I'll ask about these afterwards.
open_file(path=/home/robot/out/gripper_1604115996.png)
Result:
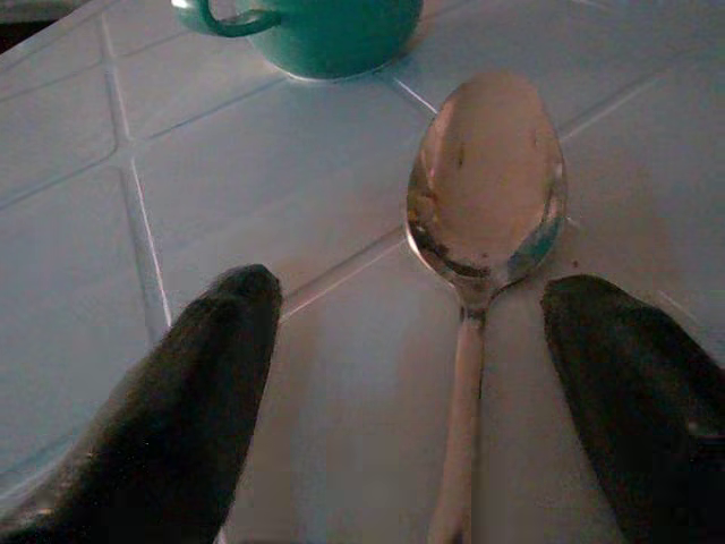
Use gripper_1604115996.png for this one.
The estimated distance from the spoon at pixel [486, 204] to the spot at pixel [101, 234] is 11.9 centimeters.
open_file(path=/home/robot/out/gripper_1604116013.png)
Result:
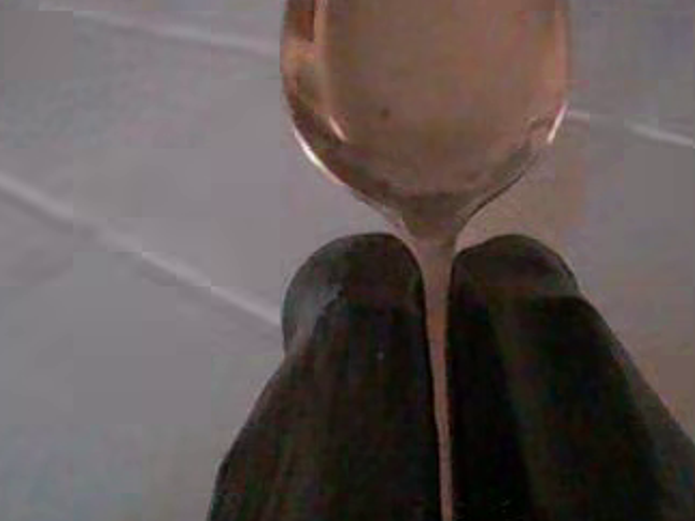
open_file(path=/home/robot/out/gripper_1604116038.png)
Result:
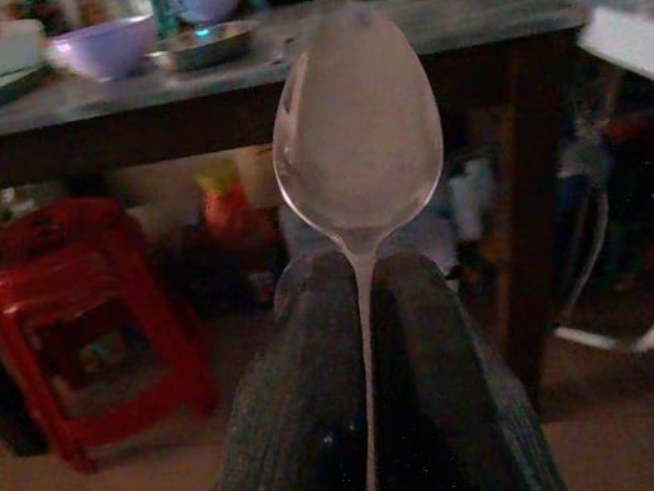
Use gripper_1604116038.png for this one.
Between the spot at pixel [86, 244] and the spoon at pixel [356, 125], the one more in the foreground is the spoon at pixel [356, 125].
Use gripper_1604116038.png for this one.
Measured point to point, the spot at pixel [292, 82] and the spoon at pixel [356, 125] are 1.9 centimeters apart.
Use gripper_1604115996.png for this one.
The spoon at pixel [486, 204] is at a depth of 11.9 centimeters.
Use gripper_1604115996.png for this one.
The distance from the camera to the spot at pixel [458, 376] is 9.9 centimeters.
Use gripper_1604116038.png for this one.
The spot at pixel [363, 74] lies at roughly 12.2 centimeters from the camera.
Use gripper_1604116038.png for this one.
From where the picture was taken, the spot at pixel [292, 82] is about 12.2 centimeters away.
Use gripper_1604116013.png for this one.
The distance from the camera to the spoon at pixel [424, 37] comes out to 11.6 centimeters.
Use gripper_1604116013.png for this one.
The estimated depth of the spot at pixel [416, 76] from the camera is 11.6 centimeters.
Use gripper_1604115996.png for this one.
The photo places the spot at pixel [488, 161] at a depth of 12.2 centimeters.
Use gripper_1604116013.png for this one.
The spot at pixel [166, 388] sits 17.6 centimeters from the camera.
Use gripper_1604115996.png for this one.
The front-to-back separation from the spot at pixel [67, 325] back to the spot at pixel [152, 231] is 2.2 centimeters.
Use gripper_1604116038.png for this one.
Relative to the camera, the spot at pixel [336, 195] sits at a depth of 11.6 centimeters.
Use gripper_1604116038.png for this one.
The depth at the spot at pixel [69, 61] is 67.8 centimeters.
